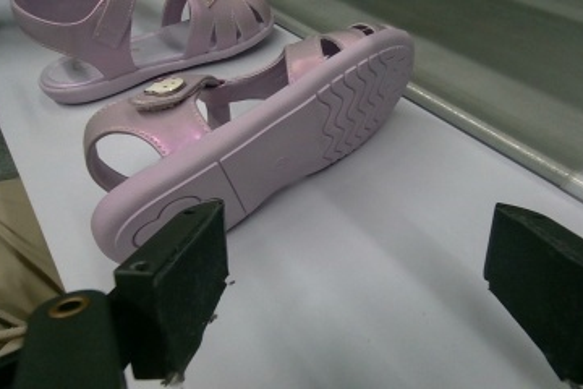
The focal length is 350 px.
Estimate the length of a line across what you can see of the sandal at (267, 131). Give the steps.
True size ≈ 16.6 cm
Edges: (100, 182), (403, 90)
Apparent size = √((403 - 100)² + (182 - 90)²) = 317 px
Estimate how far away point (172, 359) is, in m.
0.067
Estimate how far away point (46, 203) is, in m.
0.194
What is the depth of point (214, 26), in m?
0.267
